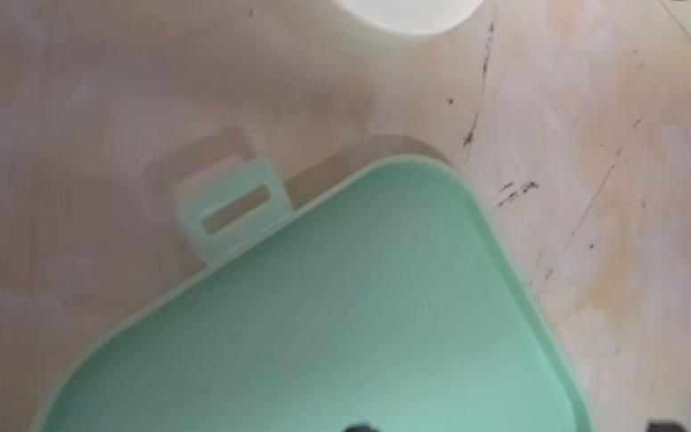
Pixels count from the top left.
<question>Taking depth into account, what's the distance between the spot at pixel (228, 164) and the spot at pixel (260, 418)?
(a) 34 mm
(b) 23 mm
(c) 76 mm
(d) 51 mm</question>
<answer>(d) 51 mm</answer>
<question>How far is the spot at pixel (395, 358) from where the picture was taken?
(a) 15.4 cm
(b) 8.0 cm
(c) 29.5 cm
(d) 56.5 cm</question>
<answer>(a) 15.4 cm</answer>
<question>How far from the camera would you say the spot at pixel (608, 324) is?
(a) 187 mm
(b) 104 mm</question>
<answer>(a) 187 mm</answer>
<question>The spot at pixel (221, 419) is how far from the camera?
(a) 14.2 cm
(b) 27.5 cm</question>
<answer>(a) 14.2 cm</answer>
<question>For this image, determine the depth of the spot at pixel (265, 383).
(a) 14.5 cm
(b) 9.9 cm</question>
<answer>(a) 14.5 cm</answer>
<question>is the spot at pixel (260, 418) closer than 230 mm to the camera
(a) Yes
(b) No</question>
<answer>(a) Yes</answer>
